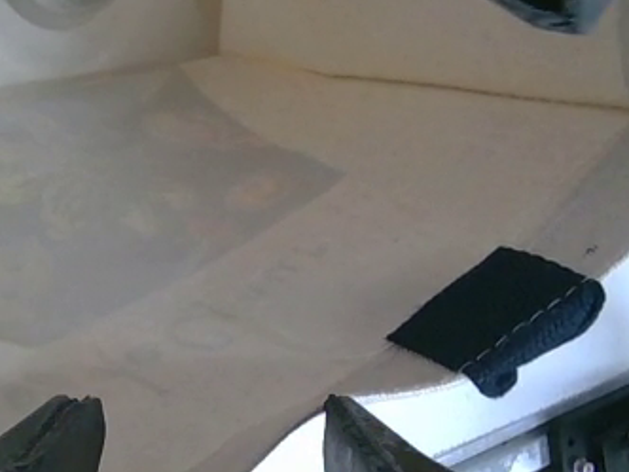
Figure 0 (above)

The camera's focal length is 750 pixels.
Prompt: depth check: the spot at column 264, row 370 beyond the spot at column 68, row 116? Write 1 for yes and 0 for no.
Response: 0

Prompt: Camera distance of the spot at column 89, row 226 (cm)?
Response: 25 cm

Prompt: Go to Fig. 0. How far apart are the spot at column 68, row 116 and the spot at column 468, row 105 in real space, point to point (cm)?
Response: 16 cm

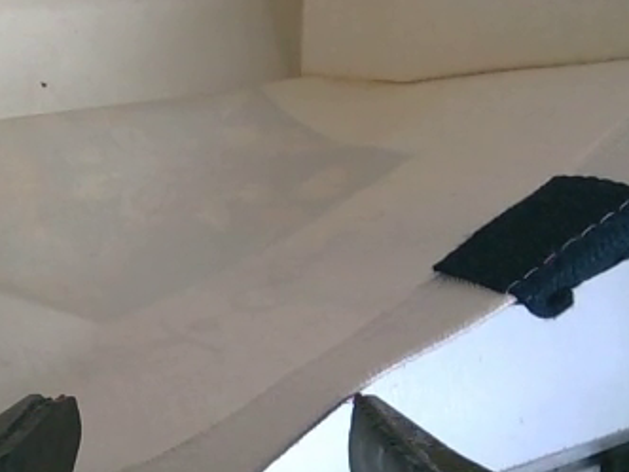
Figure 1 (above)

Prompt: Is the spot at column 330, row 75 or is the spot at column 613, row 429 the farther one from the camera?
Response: the spot at column 613, row 429

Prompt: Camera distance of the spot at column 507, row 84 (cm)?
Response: 27 cm

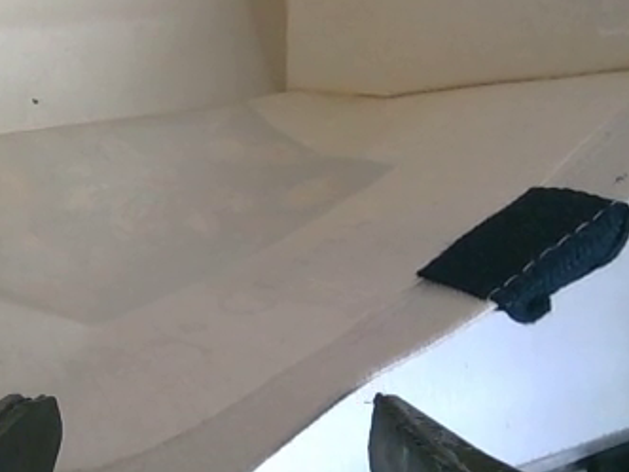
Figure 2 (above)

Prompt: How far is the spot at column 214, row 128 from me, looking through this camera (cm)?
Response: 35 cm

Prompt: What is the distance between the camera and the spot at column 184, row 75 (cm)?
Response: 37 cm

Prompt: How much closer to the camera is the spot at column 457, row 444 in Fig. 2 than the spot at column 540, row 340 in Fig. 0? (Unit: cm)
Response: 4 cm

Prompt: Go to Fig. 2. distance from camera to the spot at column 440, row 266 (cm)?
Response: 18 cm

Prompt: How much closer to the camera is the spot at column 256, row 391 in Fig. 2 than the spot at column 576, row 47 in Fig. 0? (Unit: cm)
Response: 5 cm

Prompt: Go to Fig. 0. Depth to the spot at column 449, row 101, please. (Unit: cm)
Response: 25 cm

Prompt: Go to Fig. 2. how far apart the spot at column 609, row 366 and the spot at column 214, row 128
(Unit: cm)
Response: 32 cm

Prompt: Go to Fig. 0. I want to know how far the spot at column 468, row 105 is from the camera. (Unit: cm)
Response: 24 cm

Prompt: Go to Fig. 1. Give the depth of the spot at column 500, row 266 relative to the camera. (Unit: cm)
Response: 17 cm

